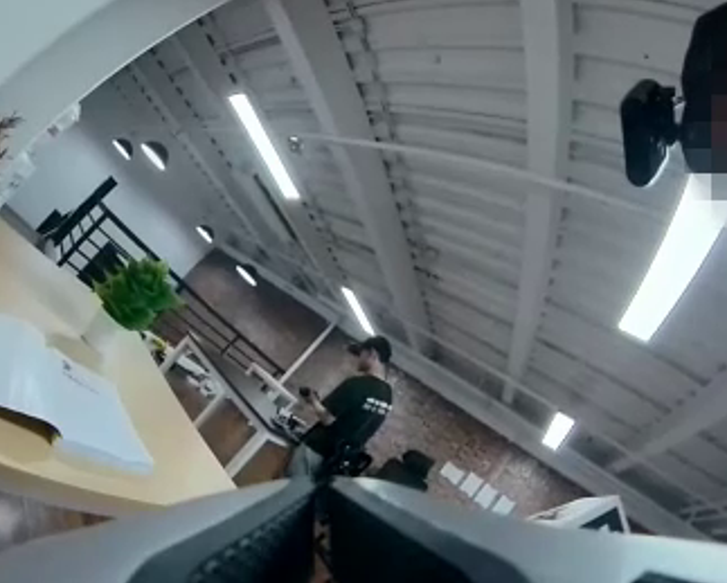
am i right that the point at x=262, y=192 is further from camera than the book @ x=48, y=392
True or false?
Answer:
true
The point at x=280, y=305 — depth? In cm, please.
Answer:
523.7 centimeters from the camera.
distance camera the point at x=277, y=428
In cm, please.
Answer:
It's 187.1 centimeters away.
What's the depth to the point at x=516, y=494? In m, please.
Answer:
That's 4.068 meters.
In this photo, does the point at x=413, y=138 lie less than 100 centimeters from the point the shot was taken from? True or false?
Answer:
false
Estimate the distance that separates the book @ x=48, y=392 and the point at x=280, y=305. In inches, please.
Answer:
Somewhere around 193.8 inches.
